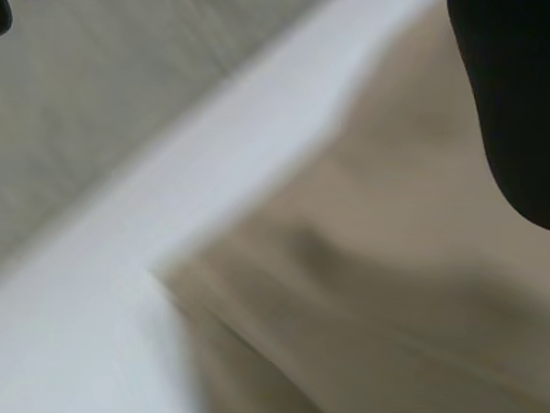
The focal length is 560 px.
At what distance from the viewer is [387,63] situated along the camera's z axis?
1.493 feet

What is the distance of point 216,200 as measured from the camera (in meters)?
0.43

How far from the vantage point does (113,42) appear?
60.8 centimetres

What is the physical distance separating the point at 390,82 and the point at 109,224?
0.960ft

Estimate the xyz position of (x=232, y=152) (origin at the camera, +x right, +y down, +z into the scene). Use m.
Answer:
(-0.038, -0.047, 0.493)

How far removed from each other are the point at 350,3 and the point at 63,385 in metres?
0.50

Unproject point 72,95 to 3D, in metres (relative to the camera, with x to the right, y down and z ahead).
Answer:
(-0.227, -0.124, 0.602)

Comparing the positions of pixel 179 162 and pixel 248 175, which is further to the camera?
pixel 179 162

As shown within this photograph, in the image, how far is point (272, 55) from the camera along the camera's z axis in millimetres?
666

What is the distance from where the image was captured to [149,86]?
63.8 centimetres

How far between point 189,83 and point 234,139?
0.18m

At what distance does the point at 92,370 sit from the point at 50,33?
389mm

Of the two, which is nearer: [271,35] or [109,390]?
[109,390]

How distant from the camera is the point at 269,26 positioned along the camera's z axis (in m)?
0.69

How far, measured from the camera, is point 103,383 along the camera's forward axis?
1.092 ft

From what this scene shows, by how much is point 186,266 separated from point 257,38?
391 millimetres

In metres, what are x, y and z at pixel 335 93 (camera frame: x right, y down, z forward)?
(0.049, -0.092, 0.461)

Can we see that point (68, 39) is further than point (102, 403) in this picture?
Yes

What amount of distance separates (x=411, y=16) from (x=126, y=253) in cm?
31.9

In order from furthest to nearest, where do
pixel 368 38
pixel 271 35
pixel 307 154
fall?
pixel 271 35 > pixel 368 38 > pixel 307 154

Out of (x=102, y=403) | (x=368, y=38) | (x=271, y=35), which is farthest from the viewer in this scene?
(x=271, y=35)

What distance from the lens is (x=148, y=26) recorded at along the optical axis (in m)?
0.62

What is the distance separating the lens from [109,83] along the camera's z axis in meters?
0.62
